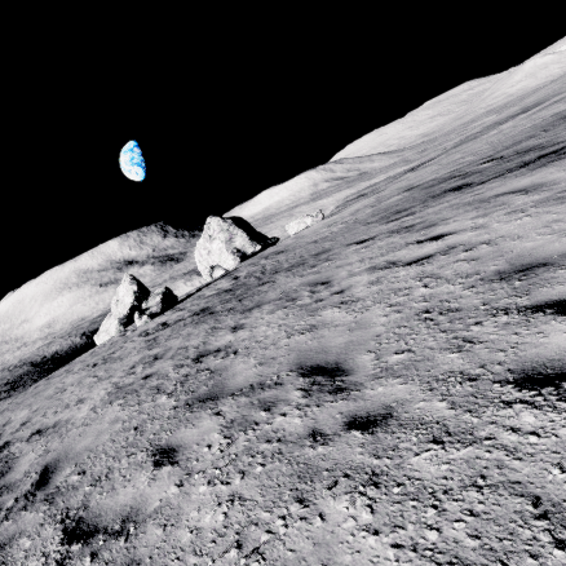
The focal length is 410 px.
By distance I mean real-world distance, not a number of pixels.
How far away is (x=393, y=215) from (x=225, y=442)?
10187mm

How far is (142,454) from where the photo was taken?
4.61 m

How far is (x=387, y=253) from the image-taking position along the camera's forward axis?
8.19 m

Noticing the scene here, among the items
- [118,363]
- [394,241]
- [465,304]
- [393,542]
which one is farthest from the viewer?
[118,363]

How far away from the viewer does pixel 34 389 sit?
1730 centimetres

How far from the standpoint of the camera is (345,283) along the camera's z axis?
760 cm

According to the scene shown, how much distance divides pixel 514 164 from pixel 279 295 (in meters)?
6.92

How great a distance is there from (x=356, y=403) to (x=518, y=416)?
1328 millimetres

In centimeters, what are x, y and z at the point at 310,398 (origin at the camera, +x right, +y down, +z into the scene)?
(27, 118, 409)

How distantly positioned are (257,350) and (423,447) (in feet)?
12.7

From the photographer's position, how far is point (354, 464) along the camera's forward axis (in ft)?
9.42

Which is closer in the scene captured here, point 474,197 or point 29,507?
point 29,507

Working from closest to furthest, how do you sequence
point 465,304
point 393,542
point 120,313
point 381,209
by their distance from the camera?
point 393,542 → point 465,304 → point 381,209 → point 120,313

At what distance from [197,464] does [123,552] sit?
3.16 ft

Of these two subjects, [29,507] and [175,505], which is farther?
[29,507]

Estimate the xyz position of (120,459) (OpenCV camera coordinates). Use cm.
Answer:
(-196, 213, 474)

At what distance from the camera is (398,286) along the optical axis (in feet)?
20.0

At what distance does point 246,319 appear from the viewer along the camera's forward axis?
340 inches

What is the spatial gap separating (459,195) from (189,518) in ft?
32.1

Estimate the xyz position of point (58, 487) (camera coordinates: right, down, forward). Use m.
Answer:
(-2.74, 2.51, 4.75)

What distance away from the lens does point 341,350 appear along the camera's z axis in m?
4.90

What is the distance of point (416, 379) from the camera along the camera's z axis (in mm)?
3578

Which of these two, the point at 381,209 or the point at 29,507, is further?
the point at 381,209
